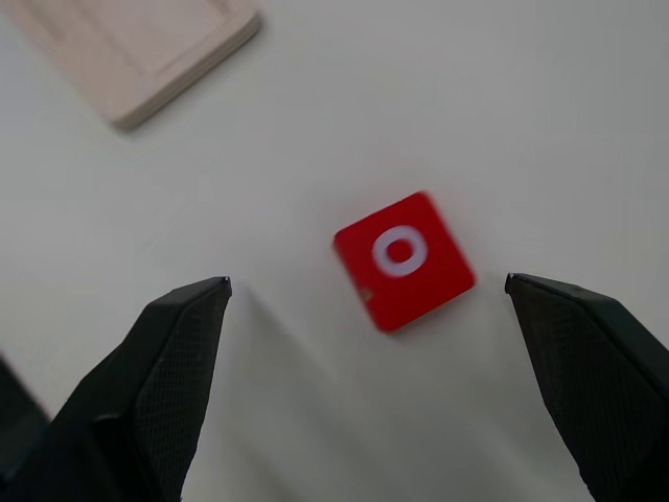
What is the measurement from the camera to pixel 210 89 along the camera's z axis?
0.131 meters

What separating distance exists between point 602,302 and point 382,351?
0.058 metres

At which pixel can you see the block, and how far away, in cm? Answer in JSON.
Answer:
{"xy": [405, 260], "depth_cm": 11.0}

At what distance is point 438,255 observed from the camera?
110mm

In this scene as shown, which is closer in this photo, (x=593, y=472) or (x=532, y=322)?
(x=593, y=472)

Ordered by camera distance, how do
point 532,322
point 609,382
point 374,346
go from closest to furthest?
point 609,382 → point 532,322 → point 374,346

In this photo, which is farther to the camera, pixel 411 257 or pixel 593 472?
pixel 411 257

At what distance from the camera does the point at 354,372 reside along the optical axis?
11.5cm

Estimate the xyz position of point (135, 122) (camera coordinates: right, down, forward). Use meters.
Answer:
(-0.059, -0.039, 0.125)

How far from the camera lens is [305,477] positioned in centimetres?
10.8

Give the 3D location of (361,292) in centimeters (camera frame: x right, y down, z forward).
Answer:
(0.8, 1.1, 11.1)

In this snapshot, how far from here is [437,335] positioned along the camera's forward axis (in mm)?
117

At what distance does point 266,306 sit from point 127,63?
0.287 feet

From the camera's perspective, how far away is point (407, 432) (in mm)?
114

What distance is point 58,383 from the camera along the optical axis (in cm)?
11.3

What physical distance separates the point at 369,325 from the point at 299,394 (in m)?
0.027

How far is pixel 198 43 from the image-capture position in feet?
0.425

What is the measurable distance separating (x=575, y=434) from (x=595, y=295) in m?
0.026
